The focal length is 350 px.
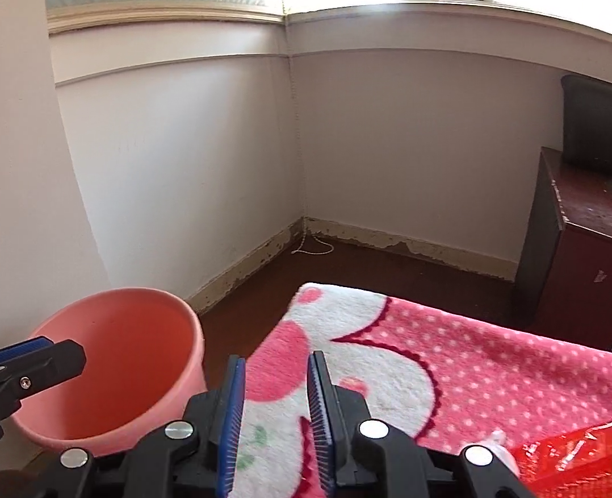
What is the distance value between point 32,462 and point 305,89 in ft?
5.077

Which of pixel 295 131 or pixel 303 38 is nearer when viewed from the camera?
pixel 303 38

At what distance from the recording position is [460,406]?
0.844ft

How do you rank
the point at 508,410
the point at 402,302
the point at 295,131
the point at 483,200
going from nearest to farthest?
the point at 508,410 < the point at 402,302 < the point at 483,200 < the point at 295,131

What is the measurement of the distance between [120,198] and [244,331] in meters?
0.565

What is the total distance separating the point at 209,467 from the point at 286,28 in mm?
1431

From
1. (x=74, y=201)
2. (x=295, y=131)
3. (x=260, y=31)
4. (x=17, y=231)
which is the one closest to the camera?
(x=17, y=231)

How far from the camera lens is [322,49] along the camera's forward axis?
1.164 metres

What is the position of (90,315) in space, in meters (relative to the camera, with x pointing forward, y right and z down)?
(0.368, -0.265, 0.079)

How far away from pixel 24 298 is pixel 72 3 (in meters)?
0.675

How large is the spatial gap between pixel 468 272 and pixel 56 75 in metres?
1.490

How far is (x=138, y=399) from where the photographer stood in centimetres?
41.3

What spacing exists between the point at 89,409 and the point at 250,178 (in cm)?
102.6

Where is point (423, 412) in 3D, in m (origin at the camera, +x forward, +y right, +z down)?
(0.257, 0.100, 0.133)

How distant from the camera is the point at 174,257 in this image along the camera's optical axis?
1.037 meters

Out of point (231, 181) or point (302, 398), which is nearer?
point (302, 398)

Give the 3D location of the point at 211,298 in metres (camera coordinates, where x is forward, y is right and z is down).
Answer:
(1.196, -0.333, 0.172)

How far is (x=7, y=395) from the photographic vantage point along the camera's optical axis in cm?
9.3

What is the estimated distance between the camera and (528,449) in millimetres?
202

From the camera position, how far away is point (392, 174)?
1308 millimetres

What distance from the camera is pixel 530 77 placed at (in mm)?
859

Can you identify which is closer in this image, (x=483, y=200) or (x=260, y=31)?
(x=260, y=31)

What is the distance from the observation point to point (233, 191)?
1.206 m
